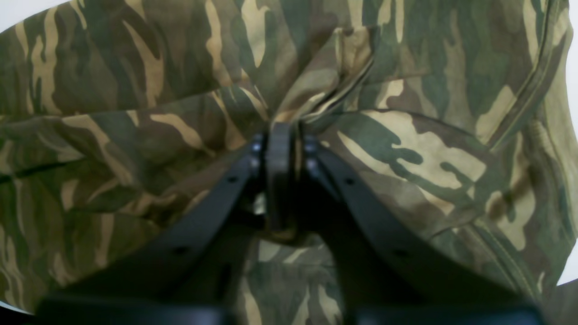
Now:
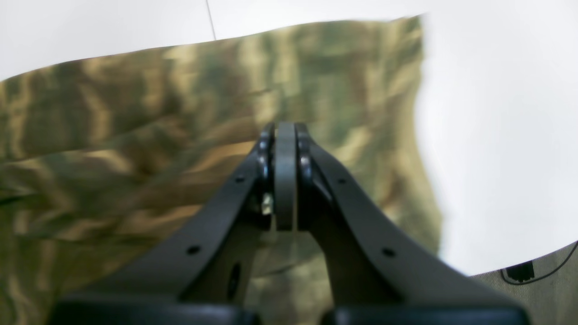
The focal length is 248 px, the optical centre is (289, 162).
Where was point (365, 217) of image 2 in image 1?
on the gripper
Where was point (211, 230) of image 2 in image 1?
on the gripper
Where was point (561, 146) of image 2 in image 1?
out of view
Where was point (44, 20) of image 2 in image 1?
out of view
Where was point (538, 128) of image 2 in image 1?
out of view
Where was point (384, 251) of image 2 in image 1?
on the gripper
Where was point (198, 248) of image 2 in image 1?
on the gripper
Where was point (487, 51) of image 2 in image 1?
out of view
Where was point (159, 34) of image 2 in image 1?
out of view
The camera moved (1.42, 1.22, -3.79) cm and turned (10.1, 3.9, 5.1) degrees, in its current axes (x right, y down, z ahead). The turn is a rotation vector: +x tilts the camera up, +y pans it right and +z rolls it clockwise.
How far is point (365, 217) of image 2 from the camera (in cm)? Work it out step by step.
In image 1: it moves with the camera, so can't triangulate
Estimated depth ≈ 6.7 cm
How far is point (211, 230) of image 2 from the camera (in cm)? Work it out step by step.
In image 1: it moves with the camera, so can't triangulate
Estimated depth ≈ 6.3 cm
